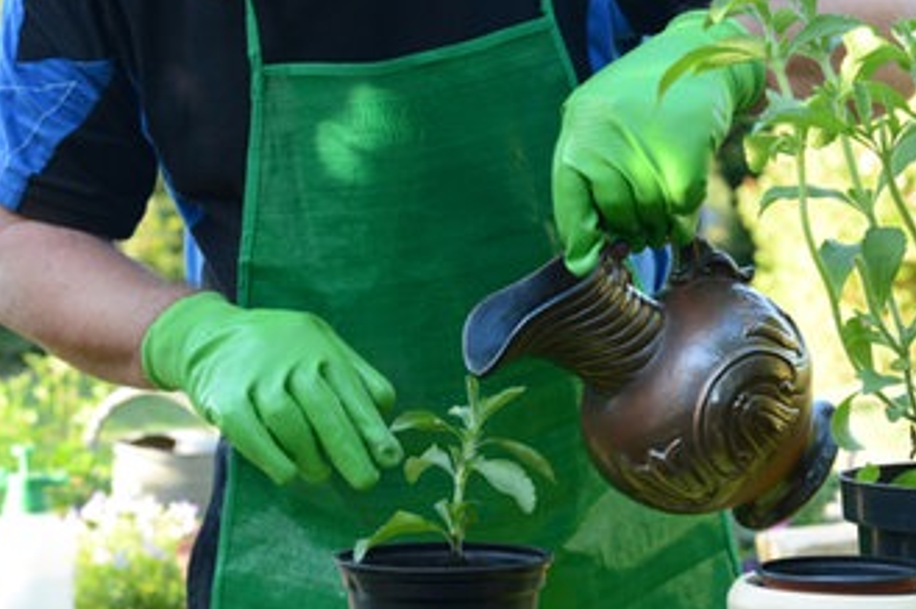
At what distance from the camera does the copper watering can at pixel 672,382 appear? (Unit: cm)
162.3 cm from the camera.
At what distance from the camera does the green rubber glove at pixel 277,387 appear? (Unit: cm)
189.0 cm from the camera.
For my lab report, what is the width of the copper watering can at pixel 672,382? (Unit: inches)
Approximately 6.0 in.
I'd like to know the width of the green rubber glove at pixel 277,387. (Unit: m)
I'd estimate 0.111 m.
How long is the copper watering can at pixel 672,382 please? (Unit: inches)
My estimate is 8.9 in.
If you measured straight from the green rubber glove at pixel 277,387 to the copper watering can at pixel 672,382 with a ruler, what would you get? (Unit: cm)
Estimated: 37.1 cm.
